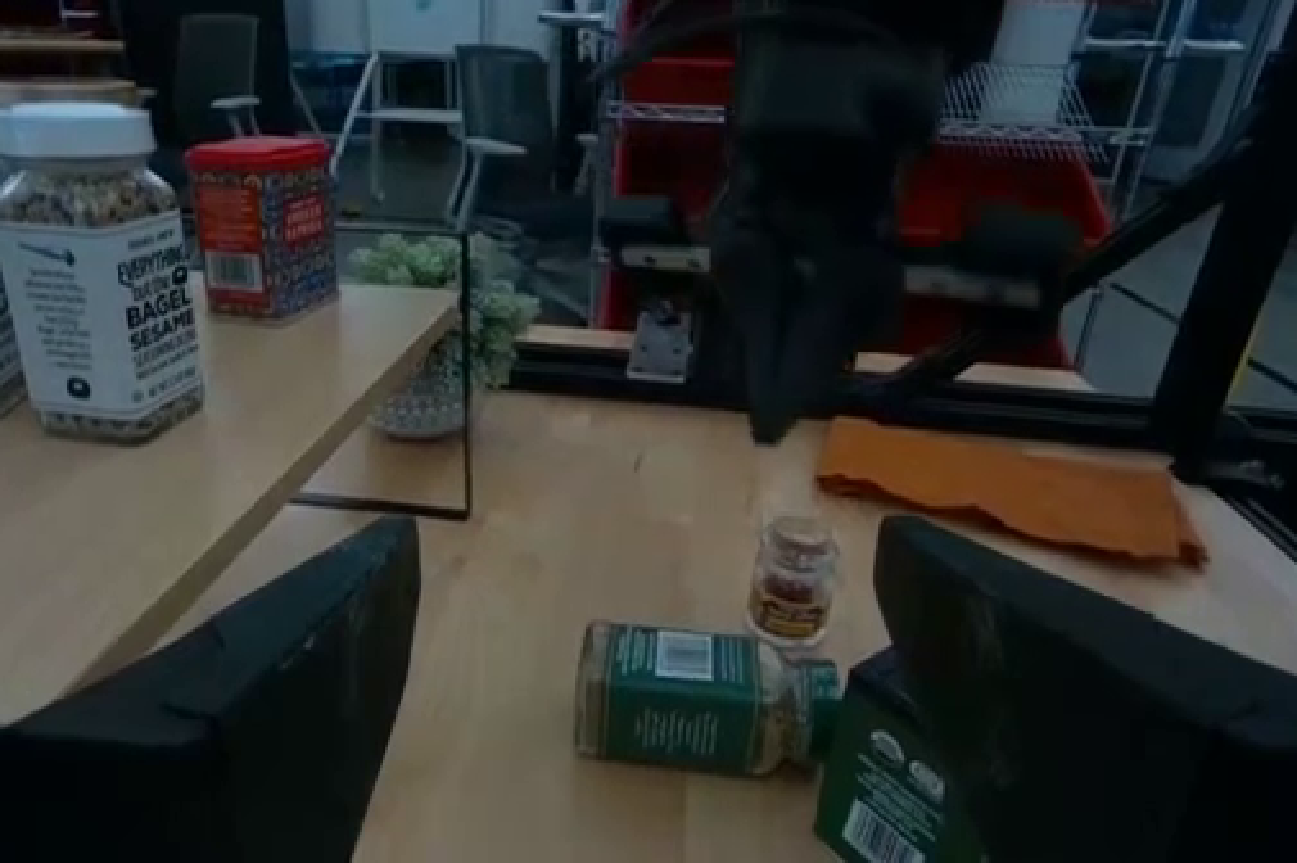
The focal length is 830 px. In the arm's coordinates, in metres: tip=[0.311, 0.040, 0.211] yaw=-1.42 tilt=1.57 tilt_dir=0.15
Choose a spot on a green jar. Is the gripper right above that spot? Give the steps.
Green jar: at (705, 694)
Spot straight below the gripper: below the picture
Gap right in the picture ≈ 0.049 m
Gap up in the picture ≈ 0.178 m
Picture right, in the arm's axes = (cos(yaw), sin(yaw)) = (cos(-1.42), sin(-1.42)) = (0.150, -0.989)
Picture up, in the arm's axes = (-sin(yaw), cos(yaw)) = (0.989, 0.150)
Move = gap right × picture right + gap up × picture up = 0.049 × (0.150, -0.989) + 0.178 × (0.989, 0.150) = (0.183, -0.022) m
Target = tip + move = (0.311, 0.040) + (0.183, -0.022) = (0.494, 0.018) m
Distance to move = √(0.183² + (-0.022)²) = 0.184 m
Lined up (within 0.02 m)? 0.184 ≥ 0.02, so no
